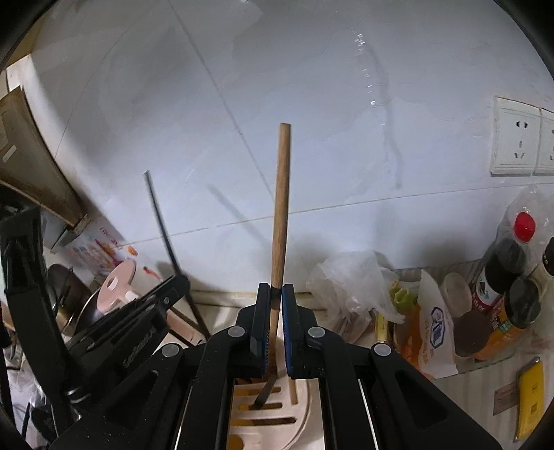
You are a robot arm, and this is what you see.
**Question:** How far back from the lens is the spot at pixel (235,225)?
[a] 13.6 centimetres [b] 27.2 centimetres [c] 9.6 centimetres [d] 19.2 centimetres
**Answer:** b

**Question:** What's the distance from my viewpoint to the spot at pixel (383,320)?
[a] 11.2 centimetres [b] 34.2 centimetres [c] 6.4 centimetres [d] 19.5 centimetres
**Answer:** d

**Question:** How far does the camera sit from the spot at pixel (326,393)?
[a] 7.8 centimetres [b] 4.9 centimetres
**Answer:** b

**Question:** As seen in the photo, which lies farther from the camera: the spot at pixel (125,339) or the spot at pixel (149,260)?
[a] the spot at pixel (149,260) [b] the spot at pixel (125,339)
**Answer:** a

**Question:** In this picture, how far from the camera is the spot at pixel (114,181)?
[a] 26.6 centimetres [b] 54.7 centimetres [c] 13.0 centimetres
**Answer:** a

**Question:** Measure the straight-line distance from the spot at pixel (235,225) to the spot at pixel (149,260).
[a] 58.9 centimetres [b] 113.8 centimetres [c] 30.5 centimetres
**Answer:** c

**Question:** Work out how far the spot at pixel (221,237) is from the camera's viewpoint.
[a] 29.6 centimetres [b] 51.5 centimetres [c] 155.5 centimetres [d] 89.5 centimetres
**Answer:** a

